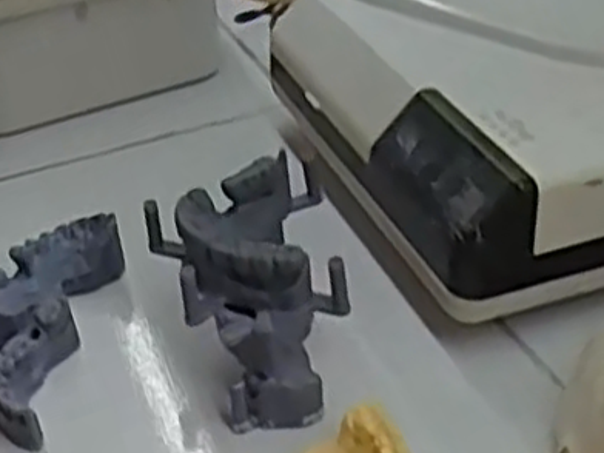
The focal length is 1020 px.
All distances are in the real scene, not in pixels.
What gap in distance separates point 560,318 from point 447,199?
6.1 centimetres

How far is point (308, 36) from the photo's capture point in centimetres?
46.0

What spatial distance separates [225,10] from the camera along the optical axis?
22.20 inches

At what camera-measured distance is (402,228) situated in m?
0.37

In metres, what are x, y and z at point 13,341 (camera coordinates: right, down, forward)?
(-0.103, 0.041, 0.357)

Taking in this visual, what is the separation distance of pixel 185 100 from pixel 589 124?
0.800 feet

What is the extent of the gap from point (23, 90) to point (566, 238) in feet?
1.02

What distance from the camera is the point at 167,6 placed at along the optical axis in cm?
51.3

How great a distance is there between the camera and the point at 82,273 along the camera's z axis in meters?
0.41

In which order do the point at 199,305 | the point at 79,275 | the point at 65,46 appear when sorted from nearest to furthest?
the point at 199,305 → the point at 79,275 → the point at 65,46

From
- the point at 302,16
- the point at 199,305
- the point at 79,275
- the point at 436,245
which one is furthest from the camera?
the point at 302,16

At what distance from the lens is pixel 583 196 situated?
34.2 centimetres

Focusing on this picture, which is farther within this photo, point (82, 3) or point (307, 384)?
point (82, 3)

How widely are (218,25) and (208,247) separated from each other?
0.836 feet

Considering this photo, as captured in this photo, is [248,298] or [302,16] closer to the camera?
[248,298]

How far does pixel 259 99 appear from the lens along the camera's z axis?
1.750 ft

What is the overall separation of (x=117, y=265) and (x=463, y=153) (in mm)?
146

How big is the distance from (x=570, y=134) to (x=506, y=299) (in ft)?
0.20

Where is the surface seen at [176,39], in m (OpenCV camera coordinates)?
(-0.066, -0.098, 0.535)

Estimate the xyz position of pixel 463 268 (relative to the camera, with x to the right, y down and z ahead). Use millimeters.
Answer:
(53, 14, 345)

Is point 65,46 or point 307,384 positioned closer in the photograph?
point 307,384

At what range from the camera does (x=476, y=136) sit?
361 millimetres

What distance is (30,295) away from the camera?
0.39 meters
